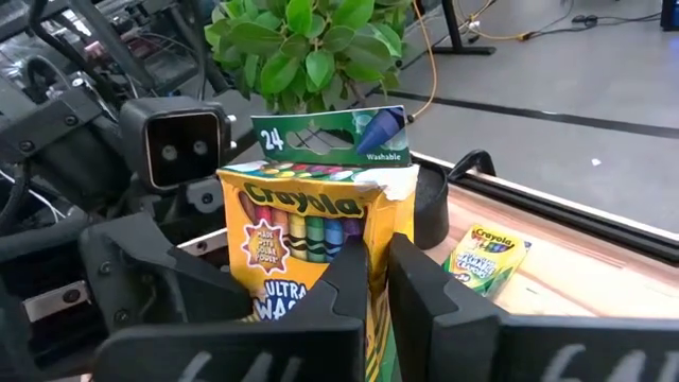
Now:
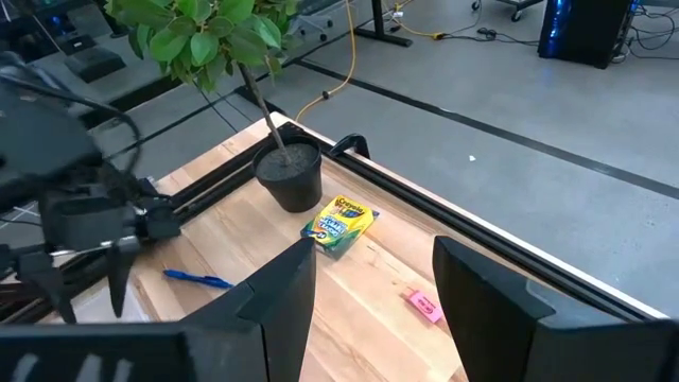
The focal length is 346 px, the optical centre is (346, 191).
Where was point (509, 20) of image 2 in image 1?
[612, 1]
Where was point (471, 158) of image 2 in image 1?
[595, 162]
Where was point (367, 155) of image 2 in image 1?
[493, 173]
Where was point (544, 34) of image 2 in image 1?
[667, 3]
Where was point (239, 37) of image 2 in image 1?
[359, 49]
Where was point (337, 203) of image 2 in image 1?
[475, 235]
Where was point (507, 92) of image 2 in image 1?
[627, 80]
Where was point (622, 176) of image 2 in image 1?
out of view
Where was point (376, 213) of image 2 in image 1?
[528, 244]
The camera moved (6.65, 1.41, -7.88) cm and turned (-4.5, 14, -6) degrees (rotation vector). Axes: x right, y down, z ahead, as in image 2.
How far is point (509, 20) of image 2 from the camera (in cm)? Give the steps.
Same point in image 1: (612, 1)
Lens distortion: small
Without the rotation = (612, 1) rotated by (4.5, -14, 6) degrees = (521, 17)
Disparity in x = 521 - 509 = 12 px
Pixels from centre = 521 - 346 = 175 px
Depth = (focal length × move right - pixels from centre × move ahead) / disparity = (346 × 6.65 - 175 × (-7.88)) / 12 = (2300.9 - (-1379)) / 12 = 3679.9 / 12 = 306.7 cm
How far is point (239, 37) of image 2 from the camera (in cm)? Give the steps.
Same point in image 1: (359, 49)
Lens distortion: small
Without the rotation = (359, 49) rotated by (4.5, -14, 6) degrees = (290, 11)
Disparity in x = 290 - 239 = 51 px
Pixels from centre = 290 - 346 = -56 px
Depth = (focal length × move right - pixels from centre × move ahead) / disparity = (346 × 6.65 - (-56) × (-7.88)) / 51 = (2300.9 - 441.28) / 51 = 1859.62 / 51 = 36.5 cm
